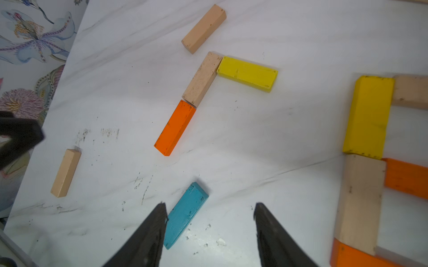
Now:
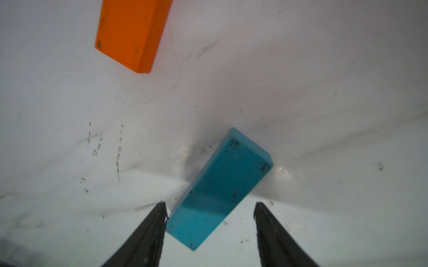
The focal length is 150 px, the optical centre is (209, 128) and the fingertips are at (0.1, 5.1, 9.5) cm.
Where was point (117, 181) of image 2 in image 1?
[140, 205]
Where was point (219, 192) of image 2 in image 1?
[183, 209]
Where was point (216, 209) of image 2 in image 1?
[182, 219]
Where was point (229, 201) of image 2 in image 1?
[187, 215]
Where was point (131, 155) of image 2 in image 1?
[151, 191]
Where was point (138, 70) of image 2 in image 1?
[165, 154]
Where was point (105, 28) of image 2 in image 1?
[159, 138]
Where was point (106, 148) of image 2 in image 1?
[141, 186]
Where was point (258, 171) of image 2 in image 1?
[199, 200]
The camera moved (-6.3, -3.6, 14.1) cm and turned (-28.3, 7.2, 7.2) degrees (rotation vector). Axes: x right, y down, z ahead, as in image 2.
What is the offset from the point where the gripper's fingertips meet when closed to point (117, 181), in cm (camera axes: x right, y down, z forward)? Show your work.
In image 1: (140, 205)
Lens distortion: small, but non-square pixels can throw off triangulation
Depth by eye ≈ 12.6 cm
Right of the camera ≈ -7.7 cm
Down from the camera ≈ 4.2 cm
Offset = (right, down, depth) - fingertips = (-7.7, 4.2, 12.6) - (0.1, 5.1, 9.5) = (-7.8, -0.9, 3.1) cm
Between the fingers? no
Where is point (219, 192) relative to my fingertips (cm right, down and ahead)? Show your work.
In image 1: (183, 209)
Lens distortion: small, but non-square pixels can throw off triangulation
Depth by eye ≈ 9.3 cm
Right of the camera ≈ 0.6 cm
Down from the camera ≈ 3.8 cm
Offset = (right, down, depth) - fingertips = (0.6, 3.8, 9.3) - (0.1, 5.1, 9.5) = (0.5, -1.3, -0.2) cm
Between the fingers? maybe
